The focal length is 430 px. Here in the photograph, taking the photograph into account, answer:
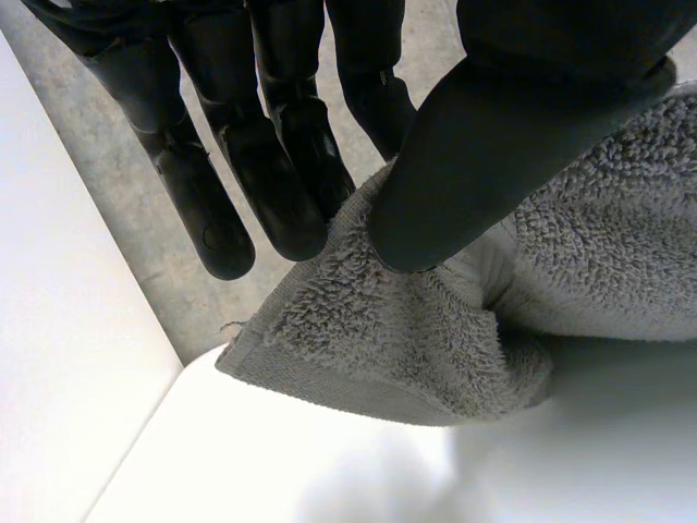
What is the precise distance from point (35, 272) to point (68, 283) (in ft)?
0.138

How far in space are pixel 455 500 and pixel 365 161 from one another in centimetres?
49.0

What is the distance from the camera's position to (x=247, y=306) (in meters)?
0.651

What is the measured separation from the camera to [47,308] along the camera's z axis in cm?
41.8

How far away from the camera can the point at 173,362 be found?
615mm

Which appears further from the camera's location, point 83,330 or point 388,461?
point 83,330

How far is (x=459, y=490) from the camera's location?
21.4 cm

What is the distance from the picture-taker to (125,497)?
0.353 meters

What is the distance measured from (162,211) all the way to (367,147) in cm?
30.7

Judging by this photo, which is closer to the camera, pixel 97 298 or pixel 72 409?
pixel 72 409

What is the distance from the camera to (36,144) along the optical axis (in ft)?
1.694

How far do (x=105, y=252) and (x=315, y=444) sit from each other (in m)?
0.419

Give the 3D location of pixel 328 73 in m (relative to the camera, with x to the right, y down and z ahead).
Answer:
(-0.029, -0.264, 0.588)

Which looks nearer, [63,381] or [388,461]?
[388,461]

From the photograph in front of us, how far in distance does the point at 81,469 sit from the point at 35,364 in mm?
100

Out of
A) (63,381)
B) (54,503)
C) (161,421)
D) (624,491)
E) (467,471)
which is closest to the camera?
(624,491)

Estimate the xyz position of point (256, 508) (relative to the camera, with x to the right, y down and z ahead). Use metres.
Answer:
(-0.059, 0.155, 0.270)

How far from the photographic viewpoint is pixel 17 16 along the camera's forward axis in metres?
0.539

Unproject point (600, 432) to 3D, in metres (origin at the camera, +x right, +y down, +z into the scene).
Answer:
(0.122, 0.081, 0.206)

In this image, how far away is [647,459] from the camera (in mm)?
185

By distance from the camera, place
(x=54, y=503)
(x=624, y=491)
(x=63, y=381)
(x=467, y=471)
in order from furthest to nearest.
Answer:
(x=63, y=381), (x=54, y=503), (x=467, y=471), (x=624, y=491)

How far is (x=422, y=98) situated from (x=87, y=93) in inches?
17.92

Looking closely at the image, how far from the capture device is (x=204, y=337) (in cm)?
65.5
